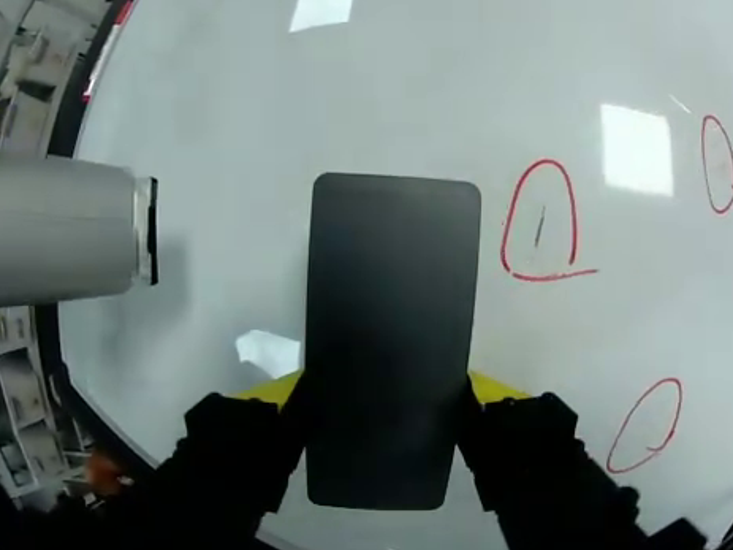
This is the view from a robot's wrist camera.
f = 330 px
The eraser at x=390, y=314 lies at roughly 87 millimeters from the camera.
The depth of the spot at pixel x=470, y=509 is 135 millimeters.
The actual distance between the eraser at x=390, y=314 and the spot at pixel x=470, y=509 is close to 130 millimeters.
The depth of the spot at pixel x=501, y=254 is 127 millimeters.
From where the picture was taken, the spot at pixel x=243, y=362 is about 168 millimeters away.
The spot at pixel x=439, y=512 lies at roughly 140 millimeters from the camera.
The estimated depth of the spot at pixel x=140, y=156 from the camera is 195 millimeters.
